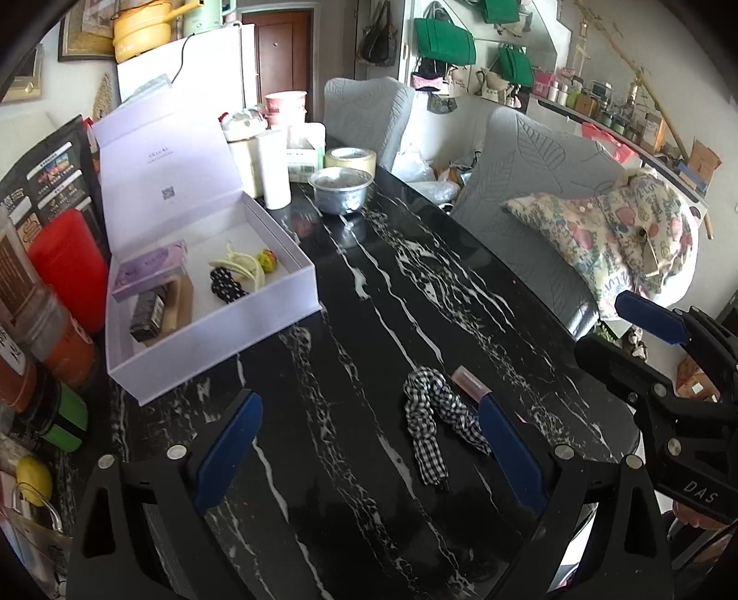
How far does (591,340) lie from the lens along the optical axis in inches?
3.71

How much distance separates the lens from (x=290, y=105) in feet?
1.42

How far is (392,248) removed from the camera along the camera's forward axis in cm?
37.2

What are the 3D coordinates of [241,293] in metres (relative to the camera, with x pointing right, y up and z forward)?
(-0.131, 0.020, 0.275)

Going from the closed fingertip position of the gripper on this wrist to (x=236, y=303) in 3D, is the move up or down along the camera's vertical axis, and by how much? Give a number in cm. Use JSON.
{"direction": "up", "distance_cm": 4.2}

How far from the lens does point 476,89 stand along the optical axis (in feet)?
5.36

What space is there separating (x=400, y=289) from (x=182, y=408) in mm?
262

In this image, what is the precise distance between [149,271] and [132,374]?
3.99 inches

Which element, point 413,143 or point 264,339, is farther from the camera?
point 413,143

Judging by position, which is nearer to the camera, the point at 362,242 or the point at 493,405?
the point at 493,405

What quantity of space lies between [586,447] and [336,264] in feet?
1.16

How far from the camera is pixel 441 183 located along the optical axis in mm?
1749

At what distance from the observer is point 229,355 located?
0.25 metres

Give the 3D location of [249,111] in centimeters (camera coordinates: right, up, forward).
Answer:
(-20.0, 34.0, 36.1)

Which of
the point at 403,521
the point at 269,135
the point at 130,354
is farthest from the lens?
the point at 269,135

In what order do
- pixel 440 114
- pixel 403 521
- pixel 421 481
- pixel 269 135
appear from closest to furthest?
1. pixel 403 521
2. pixel 421 481
3. pixel 269 135
4. pixel 440 114

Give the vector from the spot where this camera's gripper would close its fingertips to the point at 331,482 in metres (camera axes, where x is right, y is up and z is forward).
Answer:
(-0.027, -0.093, 0.055)

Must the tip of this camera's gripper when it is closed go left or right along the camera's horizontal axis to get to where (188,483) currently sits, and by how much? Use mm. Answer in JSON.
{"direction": "left", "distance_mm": 51}

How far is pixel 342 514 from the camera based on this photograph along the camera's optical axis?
6.65 inches

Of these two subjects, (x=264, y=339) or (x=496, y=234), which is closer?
(x=264, y=339)

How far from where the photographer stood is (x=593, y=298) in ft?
1.19

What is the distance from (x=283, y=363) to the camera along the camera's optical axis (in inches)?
9.90

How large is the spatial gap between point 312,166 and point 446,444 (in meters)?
0.49

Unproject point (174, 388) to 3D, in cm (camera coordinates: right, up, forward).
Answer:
(-18.7, -7.3, 22.1)

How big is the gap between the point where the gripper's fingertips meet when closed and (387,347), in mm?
140

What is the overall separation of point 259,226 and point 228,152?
0.485ft

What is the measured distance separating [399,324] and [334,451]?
5.55 inches
